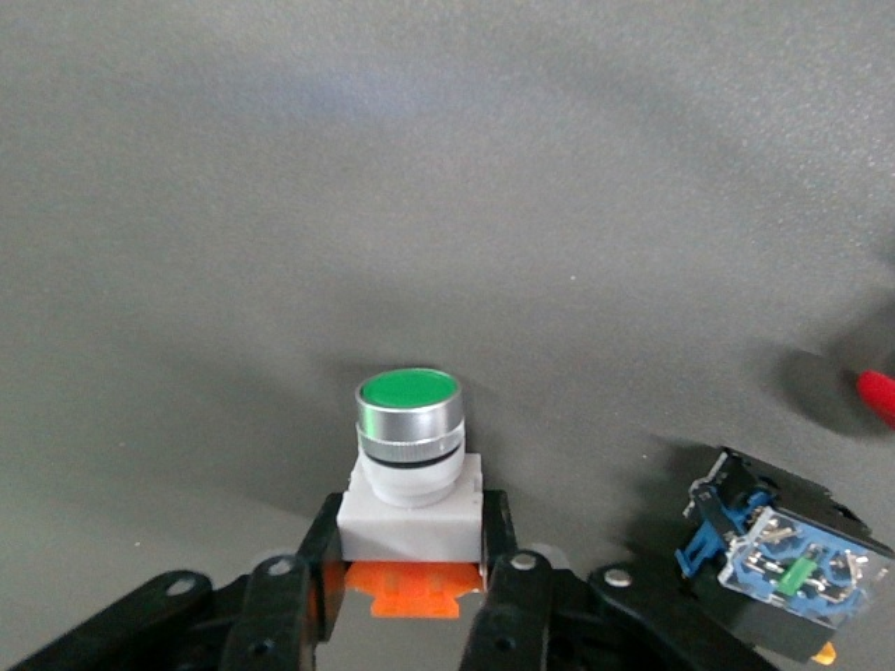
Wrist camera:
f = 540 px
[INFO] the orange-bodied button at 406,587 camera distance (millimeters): 144
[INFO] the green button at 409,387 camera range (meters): 0.139
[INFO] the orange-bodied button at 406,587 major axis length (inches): 1.2
